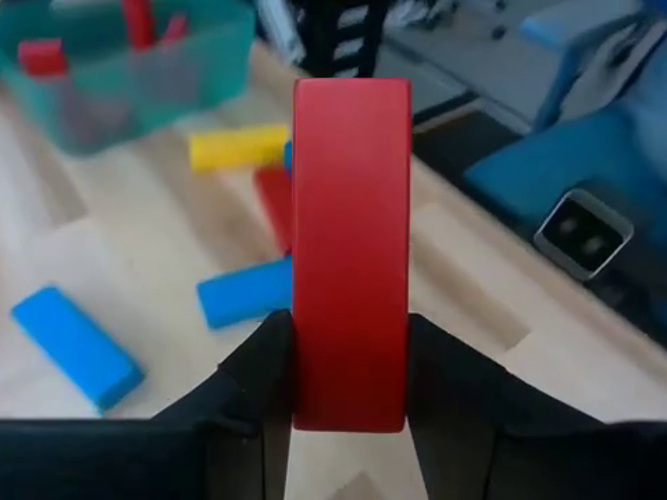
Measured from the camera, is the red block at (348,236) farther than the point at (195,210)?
No.

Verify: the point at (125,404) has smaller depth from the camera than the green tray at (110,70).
Yes.

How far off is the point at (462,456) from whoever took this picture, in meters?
0.070 meters.

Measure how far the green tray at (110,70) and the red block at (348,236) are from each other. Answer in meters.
0.274 meters.

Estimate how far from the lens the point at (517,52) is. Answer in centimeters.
226.6 centimeters.

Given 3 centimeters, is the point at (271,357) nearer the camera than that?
No.

